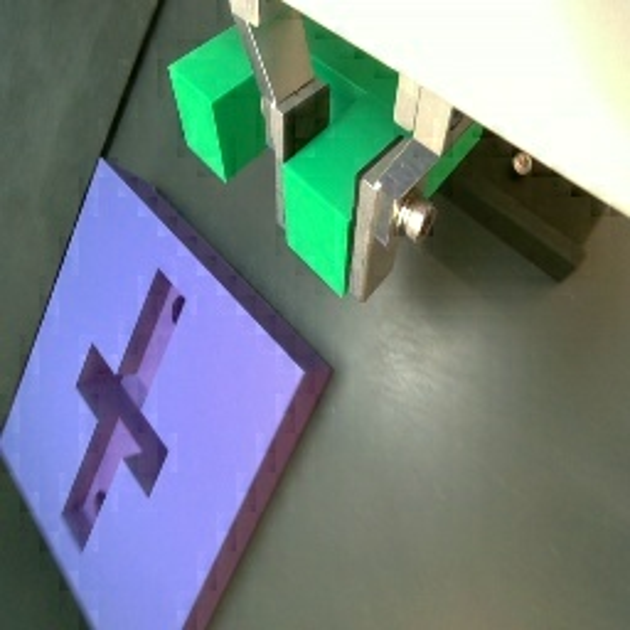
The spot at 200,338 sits 27.0 cm from the camera.
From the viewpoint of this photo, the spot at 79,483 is 32.4 cm away.
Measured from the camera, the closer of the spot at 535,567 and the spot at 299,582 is the spot at 535,567.
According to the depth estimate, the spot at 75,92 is 37.0 cm from the camera.
